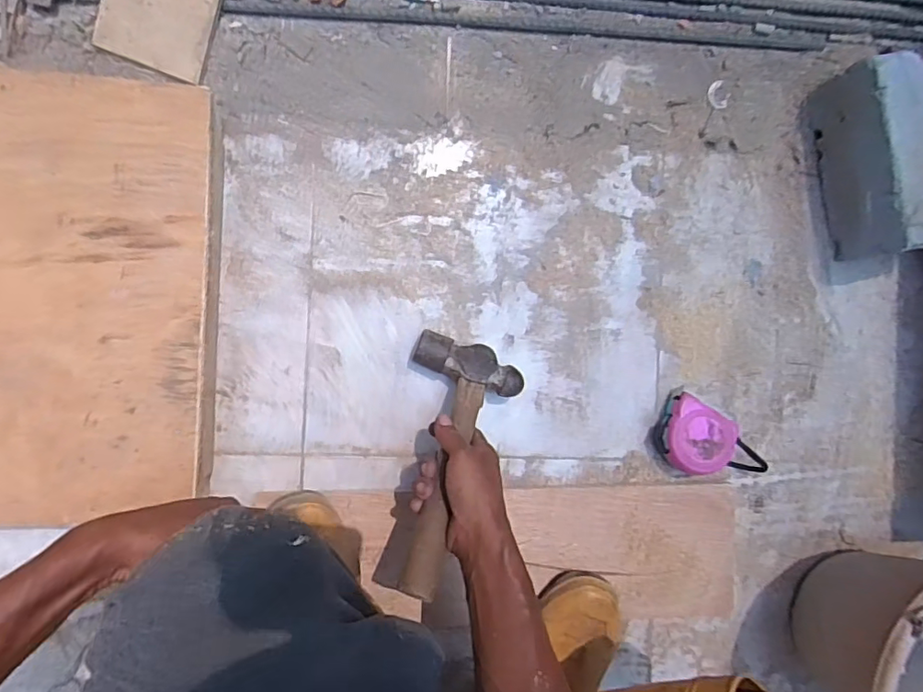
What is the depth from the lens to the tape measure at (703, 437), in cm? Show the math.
Opposite edges: (664, 404), (767, 471)
Actual size across the view ~ 13.9 cm
Size in pixels = sqrt((767 - 664)**2 + (471 - 404)**2) = 123 px
Focal length ~ 560 px
Depth = focal length * actual size / size in pixels = 560 * 13.9 / 123 = 63.3 cm
